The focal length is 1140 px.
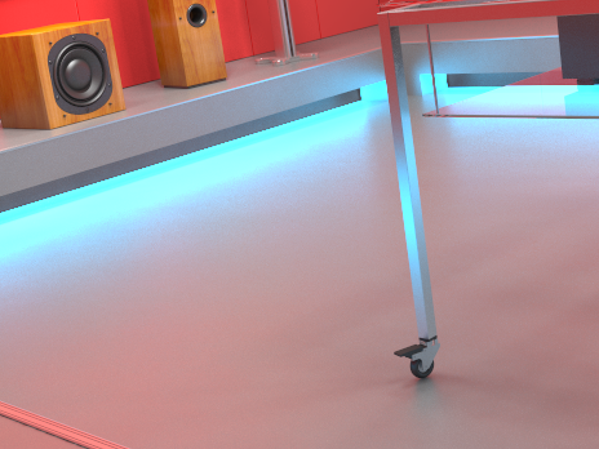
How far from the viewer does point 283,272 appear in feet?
9.55

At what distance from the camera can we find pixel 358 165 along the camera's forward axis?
13.2 ft

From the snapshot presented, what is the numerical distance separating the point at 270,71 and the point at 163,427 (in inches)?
123

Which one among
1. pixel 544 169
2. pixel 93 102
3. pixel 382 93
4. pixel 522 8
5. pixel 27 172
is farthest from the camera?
pixel 382 93

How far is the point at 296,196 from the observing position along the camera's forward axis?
3712 mm

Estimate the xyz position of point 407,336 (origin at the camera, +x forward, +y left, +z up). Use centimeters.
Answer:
(236, -22, -23)

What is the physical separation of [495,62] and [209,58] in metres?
1.24

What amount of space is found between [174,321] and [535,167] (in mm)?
1478

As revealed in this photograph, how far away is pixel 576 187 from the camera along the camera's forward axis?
10.9ft

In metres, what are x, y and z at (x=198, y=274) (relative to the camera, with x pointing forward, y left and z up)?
(3.01, 0.27, -0.13)

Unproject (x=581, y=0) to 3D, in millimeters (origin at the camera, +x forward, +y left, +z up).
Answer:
(1698, -416, 331)

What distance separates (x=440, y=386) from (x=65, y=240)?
71.6 inches

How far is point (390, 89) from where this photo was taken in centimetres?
200

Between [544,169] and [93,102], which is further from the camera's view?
[93,102]

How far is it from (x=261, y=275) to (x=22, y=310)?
0.62m

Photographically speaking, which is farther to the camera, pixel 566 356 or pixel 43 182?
pixel 43 182

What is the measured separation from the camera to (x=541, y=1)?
174 cm

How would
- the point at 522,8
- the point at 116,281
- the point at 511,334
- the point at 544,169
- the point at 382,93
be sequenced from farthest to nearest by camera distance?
the point at 382,93 → the point at 544,169 → the point at 116,281 → the point at 511,334 → the point at 522,8

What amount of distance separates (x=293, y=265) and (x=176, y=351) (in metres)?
0.59

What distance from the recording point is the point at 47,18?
4.90 m

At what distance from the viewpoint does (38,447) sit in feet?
4.77

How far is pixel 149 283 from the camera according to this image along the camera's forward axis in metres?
2.99

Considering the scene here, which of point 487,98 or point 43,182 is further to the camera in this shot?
point 43,182
